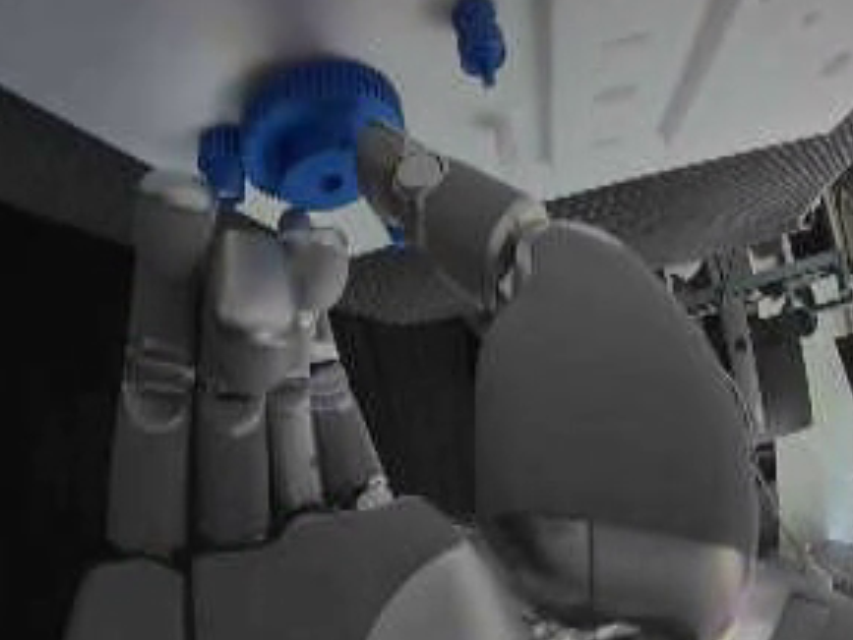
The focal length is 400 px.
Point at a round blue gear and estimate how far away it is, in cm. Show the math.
Position in the image: (302, 125)
Opposite edges: (274, 194), (356, 64)
Apparent size = sqrt((356 - 274)^2 + (194 - 64)^2) = 154 px
Actual size ≈ 4.6 cm
Distance = focal length * actual size / apparent size = 400 * 4.6 / 154 = 11.9 cm
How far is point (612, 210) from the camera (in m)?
0.283
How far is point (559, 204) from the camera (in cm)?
25.8
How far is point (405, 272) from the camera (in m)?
0.378
